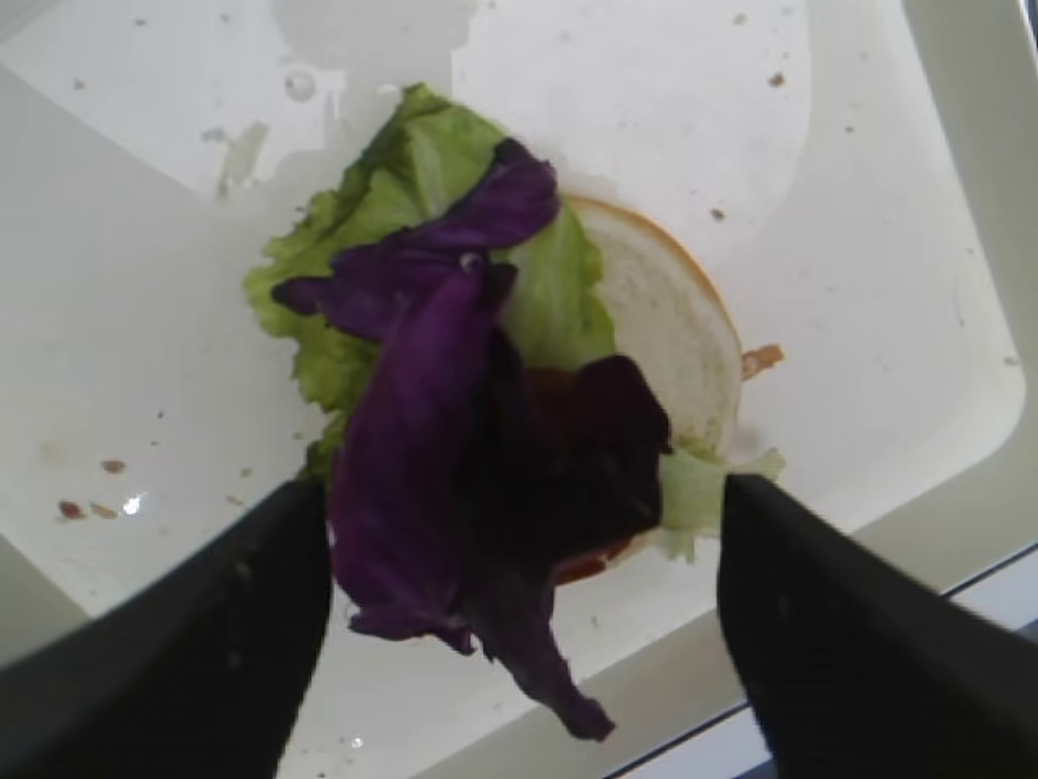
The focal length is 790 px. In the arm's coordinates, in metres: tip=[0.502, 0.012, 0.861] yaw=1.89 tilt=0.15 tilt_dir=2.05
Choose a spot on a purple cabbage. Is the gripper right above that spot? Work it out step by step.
Purple cabbage: at (454, 473)
Where the gripper would land: (522, 520)
Offset right in the picture ~ -0.010 m
Offset up in the picture ~ 0.004 m
Picture right, in the arm's axes = (cos(yaw), sin(yaw)) = (cos(1.89), sin(1.89)) = (-0.314, 0.949)
Picture up, in the arm's axes = (-sin(yaw), cos(yaw)) = (-0.949, -0.314)
Move = offset right * picture right + offset up * picture up = -0.010 * (-0.314, 0.949) + 0.004 * (-0.949, -0.314) = (-0.001, -0.011) m
New position = tip + move = (0.502, 0.012) + (-0.001, -0.011) = (0.501, 0.001) m
Distance to move = sqrt((-0.001)**2 + (-0.011)**2) = 0.011 m
Lined up (within 0.02 m)? 0.011 < 0.02, so yes
